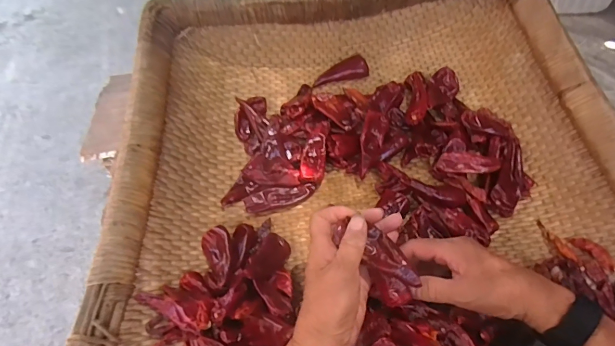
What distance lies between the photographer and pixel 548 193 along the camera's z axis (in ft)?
1.523

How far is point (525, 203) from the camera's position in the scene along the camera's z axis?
0.473 m

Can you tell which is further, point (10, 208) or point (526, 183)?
point (10, 208)

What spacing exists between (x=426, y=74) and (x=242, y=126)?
1.004 feet

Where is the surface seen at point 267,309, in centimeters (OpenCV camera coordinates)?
(-4.0, 13.8, 39.0)

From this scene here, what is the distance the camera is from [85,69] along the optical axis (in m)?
1.658

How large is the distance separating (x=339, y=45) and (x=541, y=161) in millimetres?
339

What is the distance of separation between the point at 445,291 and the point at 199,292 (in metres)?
0.258

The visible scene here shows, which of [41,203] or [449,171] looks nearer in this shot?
[449,171]

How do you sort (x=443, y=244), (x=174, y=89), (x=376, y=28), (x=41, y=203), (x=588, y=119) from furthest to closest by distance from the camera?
1. (x=41, y=203)
2. (x=376, y=28)
3. (x=174, y=89)
4. (x=588, y=119)
5. (x=443, y=244)

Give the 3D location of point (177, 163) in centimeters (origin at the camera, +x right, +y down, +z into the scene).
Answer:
(-16.7, -1.2, 51.1)

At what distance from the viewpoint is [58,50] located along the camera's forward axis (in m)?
1.831

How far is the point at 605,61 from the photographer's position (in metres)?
1.443

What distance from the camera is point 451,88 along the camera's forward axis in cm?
56.8

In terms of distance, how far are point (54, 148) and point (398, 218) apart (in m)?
1.342

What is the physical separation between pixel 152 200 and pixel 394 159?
318 millimetres

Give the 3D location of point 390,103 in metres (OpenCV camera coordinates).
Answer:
(0.126, -0.104, 0.576)

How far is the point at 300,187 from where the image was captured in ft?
1.689

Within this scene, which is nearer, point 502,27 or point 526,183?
point 526,183

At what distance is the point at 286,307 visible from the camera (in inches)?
15.59

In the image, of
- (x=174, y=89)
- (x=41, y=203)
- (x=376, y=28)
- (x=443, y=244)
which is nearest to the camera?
(x=443, y=244)

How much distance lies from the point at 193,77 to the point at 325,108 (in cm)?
19.9

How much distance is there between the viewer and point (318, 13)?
569 mm
